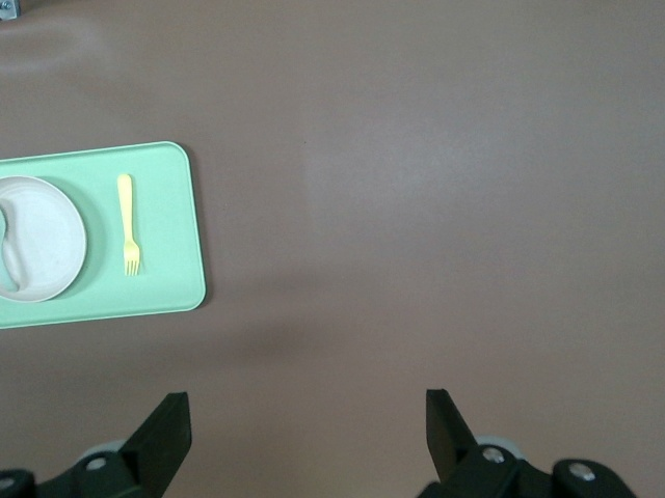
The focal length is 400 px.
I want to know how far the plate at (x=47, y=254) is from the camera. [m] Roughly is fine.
0.63 metres.
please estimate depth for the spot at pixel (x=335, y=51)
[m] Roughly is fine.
0.60 metres.
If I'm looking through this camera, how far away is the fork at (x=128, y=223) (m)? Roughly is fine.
0.63 metres.
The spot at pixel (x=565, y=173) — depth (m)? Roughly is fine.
0.61 metres.
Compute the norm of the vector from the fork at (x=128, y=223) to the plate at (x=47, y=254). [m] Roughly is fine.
0.14 metres.
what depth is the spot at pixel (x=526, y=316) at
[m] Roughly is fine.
0.63 metres.
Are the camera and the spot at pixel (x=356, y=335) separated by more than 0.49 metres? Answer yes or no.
Yes.
